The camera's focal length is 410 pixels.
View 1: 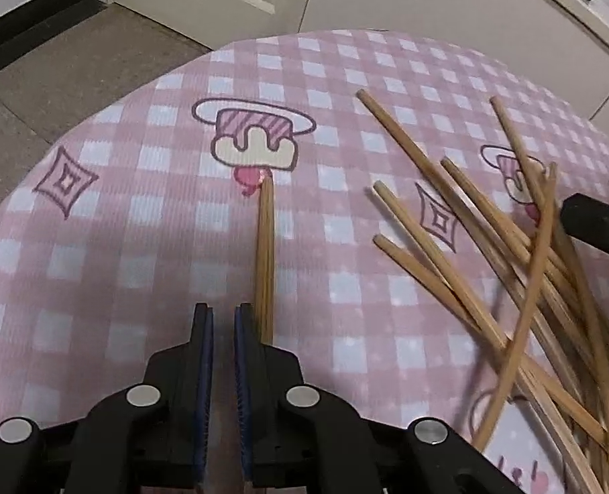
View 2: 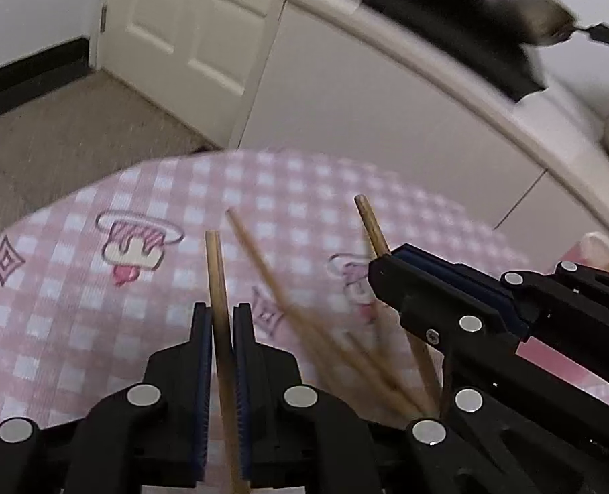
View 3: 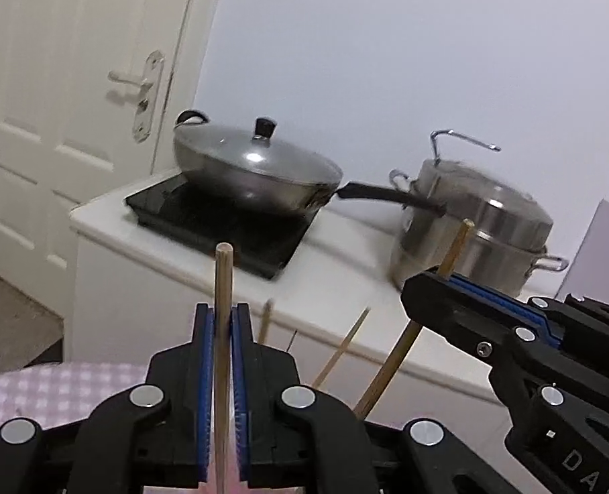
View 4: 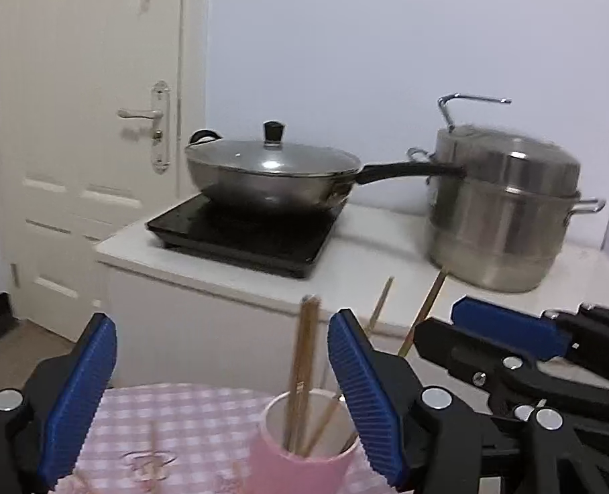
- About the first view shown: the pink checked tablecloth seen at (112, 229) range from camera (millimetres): 130
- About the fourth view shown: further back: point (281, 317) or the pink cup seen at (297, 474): point (281, 317)
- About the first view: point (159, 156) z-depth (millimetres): 150
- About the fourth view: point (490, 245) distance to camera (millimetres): 601
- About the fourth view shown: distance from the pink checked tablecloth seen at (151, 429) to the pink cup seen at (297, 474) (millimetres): 193
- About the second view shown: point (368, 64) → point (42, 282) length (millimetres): 417
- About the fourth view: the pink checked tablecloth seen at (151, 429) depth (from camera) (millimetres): 388
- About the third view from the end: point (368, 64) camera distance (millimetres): 455
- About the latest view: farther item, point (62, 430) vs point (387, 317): point (387, 317)
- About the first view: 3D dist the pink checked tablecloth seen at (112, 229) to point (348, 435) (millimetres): 103
